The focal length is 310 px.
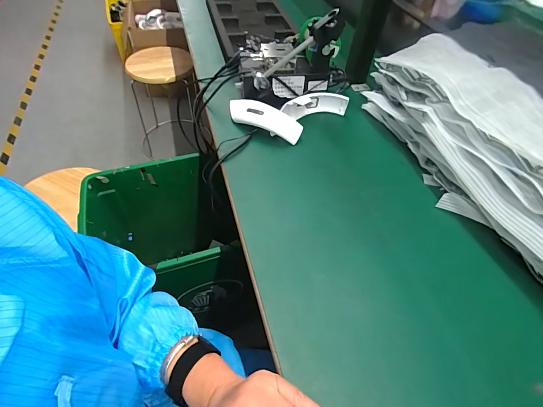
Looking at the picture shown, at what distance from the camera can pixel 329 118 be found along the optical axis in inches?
27.09

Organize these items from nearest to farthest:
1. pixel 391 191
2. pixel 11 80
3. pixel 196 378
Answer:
pixel 196 378 → pixel 391 191 → pixel 11 80

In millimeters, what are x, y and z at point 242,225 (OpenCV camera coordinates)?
(-45, 34, 491)

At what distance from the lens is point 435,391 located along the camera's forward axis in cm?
35.9

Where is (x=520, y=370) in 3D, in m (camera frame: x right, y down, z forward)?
(0.294, 0.197, 0.371)

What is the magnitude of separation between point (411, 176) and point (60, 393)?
56.9 cm

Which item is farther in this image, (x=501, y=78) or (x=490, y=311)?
(x=501, y=78)

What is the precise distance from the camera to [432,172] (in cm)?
57.4

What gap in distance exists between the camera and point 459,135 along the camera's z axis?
495 millimetres

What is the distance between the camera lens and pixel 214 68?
0.763 metres

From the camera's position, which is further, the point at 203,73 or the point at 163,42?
the point at 163,42

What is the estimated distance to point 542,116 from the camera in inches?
17.79

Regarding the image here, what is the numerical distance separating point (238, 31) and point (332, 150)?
18.81 inches

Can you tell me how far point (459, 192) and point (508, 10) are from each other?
1.164 metres

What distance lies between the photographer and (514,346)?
38.7cm

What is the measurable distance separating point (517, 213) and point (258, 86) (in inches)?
19.03

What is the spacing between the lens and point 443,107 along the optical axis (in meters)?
0.527

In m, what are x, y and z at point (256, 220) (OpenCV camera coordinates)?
(-0.024, 0.028, 0.499)

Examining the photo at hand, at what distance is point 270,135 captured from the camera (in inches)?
24.30

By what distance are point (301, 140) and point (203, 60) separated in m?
0.365

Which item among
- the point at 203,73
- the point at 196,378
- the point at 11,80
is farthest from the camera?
the point at 11,80

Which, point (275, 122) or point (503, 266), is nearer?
point (503, 266)

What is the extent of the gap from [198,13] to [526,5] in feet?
3.949
